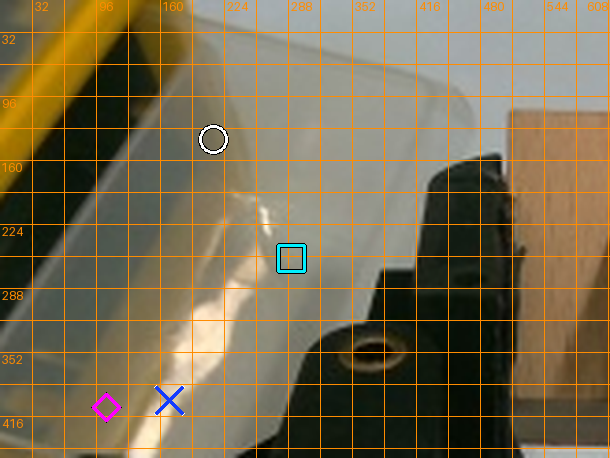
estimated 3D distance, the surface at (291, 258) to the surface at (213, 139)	6cm.
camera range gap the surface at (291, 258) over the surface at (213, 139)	4cm.
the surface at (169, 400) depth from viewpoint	29cm.
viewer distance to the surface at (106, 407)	26cm.
